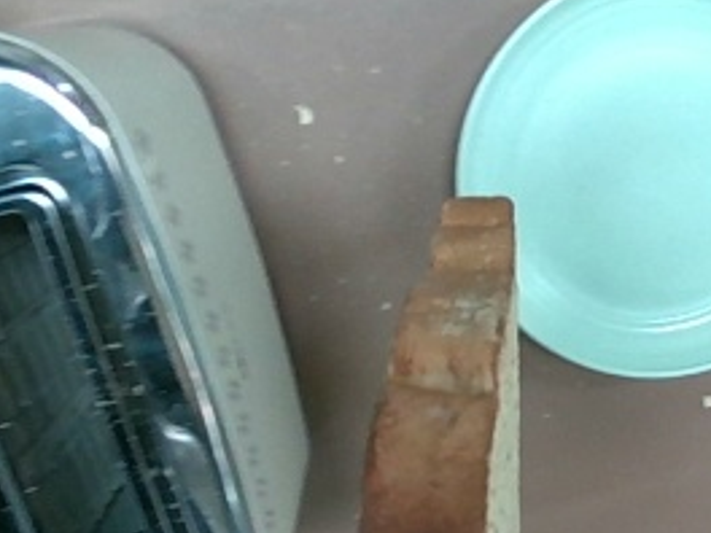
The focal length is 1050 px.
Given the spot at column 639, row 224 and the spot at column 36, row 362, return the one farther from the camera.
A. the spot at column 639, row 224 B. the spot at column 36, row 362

A

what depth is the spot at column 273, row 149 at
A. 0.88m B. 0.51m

B

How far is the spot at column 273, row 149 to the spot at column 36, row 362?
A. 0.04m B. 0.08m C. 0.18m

C

